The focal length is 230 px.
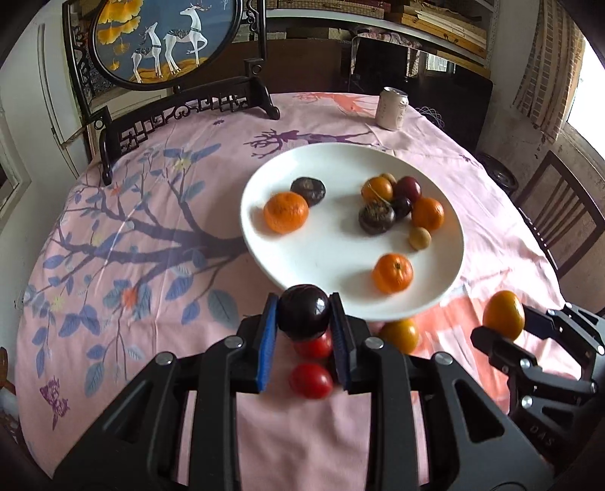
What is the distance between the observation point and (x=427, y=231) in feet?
0.749

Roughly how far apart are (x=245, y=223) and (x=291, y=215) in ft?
0.145

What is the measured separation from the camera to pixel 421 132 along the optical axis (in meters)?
0.448

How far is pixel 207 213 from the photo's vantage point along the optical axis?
266 mm

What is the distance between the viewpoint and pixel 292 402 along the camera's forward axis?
150 mm

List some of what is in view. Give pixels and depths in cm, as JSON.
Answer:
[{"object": "dark purple plum", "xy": [303, 311], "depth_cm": 10.7}, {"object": "white plate", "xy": [333, 276], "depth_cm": 21.6}]

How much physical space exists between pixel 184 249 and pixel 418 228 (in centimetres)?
25.8

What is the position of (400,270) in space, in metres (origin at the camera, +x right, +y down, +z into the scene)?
(0.085, 0.026, 0.189)

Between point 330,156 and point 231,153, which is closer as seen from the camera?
point 330,156

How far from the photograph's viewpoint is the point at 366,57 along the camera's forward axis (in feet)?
7.166

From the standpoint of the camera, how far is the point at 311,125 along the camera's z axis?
42.7 centimetres

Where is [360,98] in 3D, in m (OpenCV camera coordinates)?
(0.170, -0.415, 0.575)

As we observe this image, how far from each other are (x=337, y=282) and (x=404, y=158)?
272 mm

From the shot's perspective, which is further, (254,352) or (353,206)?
(353,206)

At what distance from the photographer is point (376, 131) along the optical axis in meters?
0.424

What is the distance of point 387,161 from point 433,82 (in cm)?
219.7

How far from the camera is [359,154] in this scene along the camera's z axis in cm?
31.6

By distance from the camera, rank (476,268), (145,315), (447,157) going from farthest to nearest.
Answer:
(447,157) → (476,268) → (145,315)
